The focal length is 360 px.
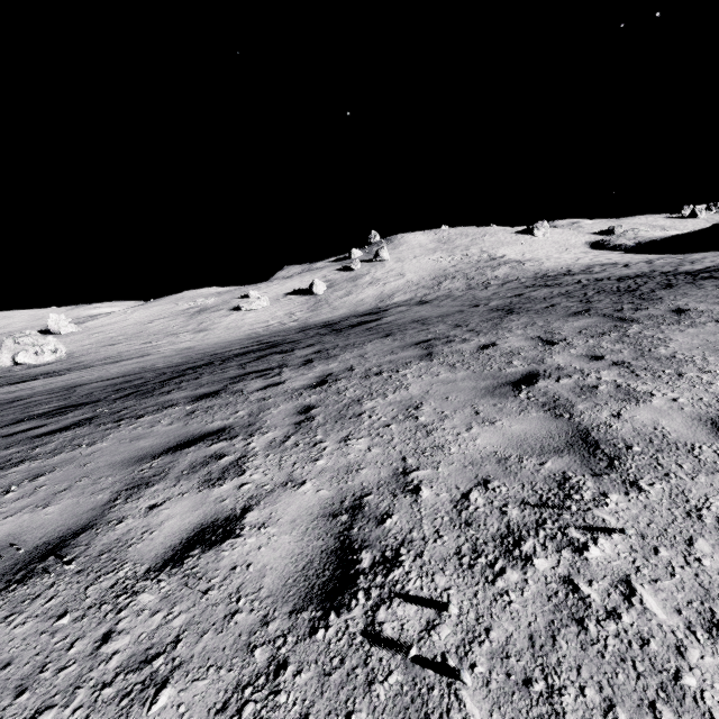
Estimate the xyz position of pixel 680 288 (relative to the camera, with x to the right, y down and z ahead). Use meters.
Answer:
(9.14, -2.03, 10.24)

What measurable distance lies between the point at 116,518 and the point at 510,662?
2863mm

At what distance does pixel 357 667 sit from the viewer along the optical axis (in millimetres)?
1521

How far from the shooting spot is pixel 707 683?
1303 millimetres

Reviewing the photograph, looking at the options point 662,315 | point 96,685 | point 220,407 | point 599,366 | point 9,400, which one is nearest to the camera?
point 96,685

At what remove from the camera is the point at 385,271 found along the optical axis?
5628 cm

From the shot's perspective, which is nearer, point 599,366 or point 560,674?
point 560,674

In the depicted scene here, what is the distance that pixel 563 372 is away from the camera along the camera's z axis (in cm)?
466

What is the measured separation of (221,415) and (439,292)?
34546mm

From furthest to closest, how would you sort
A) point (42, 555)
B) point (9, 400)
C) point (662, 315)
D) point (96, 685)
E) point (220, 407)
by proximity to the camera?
point (9, 400), point (662, 315), point (220, 407), point (42, 555), point (96, 685)

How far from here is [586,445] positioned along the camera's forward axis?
292 centimetres

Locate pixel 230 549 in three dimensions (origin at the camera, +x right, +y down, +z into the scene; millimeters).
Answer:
(-831, 1230, 2322)

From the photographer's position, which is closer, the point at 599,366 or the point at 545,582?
the point at 545,582

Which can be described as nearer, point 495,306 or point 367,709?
point 367,709

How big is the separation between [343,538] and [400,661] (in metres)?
0.82

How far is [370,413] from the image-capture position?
420cm

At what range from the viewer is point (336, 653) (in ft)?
5.23

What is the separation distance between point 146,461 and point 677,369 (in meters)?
6.07

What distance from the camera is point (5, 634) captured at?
6.27 ft

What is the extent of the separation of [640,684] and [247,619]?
5.51 ft

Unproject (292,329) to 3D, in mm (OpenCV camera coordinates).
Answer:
(-5357, -2386, 28812)

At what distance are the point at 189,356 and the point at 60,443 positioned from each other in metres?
14.8

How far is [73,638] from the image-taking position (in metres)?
1.84
